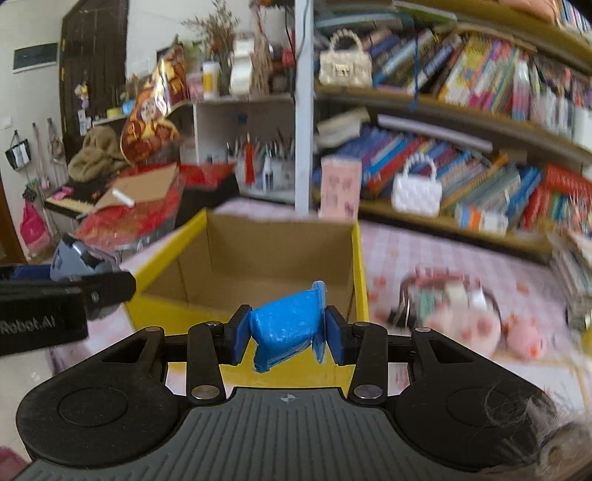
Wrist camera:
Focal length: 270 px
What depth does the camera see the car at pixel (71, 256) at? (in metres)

0.133

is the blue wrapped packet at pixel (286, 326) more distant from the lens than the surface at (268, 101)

no

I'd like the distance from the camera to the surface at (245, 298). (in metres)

0.415

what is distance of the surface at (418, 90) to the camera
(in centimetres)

49.9

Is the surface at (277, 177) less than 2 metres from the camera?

yes

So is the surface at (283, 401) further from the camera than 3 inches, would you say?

no

